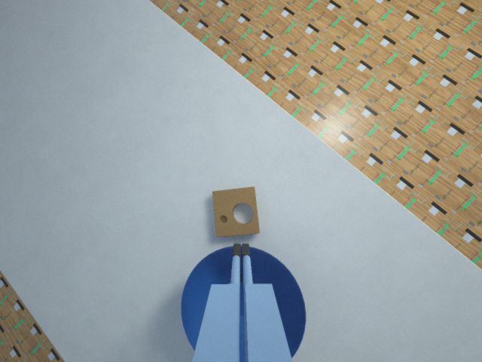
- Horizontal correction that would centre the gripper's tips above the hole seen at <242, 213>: 32 mm
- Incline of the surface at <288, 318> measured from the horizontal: 56 degrees
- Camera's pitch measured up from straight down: 9 degrees
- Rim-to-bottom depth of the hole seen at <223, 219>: 5 mm
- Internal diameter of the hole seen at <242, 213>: 35 mm
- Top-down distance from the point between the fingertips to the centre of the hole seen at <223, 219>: 48 mm
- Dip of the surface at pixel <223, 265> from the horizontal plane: 51 degrees
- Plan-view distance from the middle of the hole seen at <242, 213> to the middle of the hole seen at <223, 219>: 33 mm
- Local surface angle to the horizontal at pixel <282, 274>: 57 degrees
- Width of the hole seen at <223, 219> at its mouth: 13 mm
